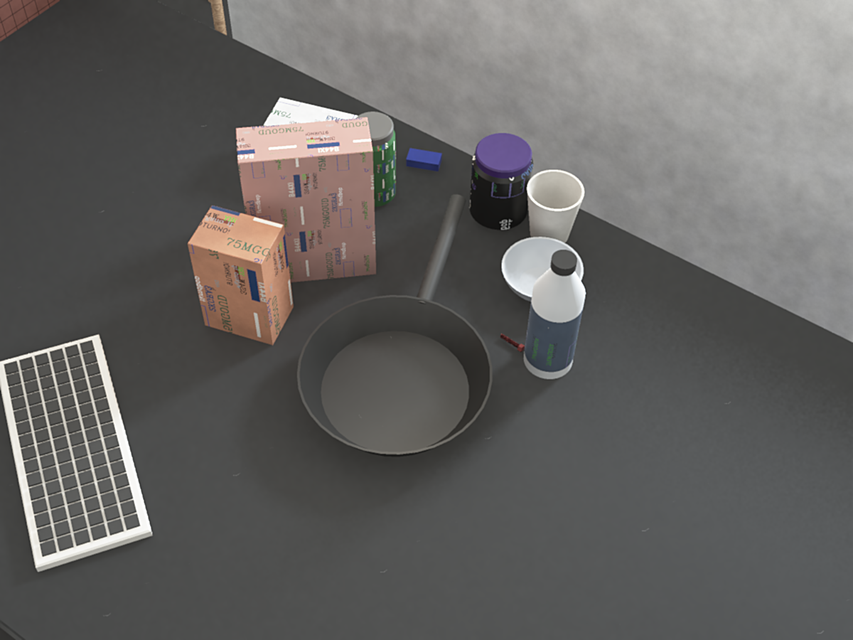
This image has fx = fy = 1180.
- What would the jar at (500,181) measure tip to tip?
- I'd say 0.13 m.
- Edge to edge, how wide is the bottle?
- It's about 0.06 m across.
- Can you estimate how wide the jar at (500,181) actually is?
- Looks like 0.08 m.
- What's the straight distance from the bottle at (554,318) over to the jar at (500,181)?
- It's about 0.26 m.
